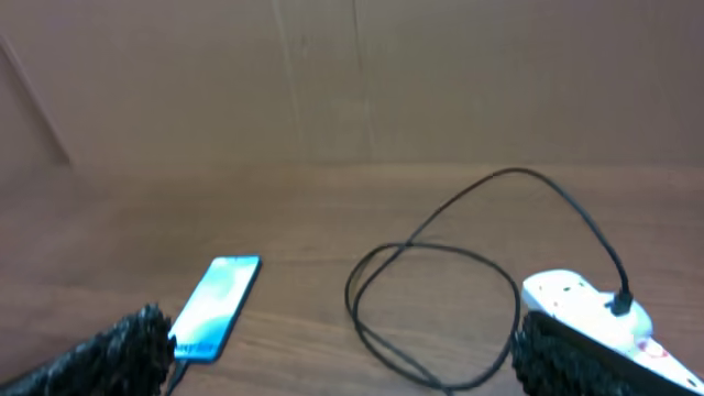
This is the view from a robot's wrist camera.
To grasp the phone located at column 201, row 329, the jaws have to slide left.
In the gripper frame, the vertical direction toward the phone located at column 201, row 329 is down.
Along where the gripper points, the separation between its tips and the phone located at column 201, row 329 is 0.234 m.
